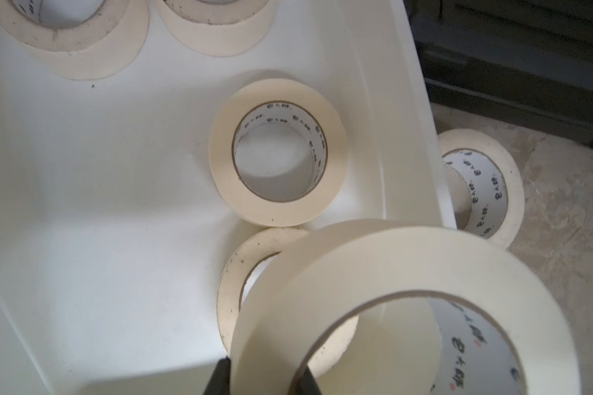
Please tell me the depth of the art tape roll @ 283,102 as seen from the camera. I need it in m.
0.218 m

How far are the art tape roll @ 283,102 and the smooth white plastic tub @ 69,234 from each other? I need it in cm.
21.5 cm

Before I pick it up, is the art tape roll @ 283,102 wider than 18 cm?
No

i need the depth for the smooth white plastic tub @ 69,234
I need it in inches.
9.0 in

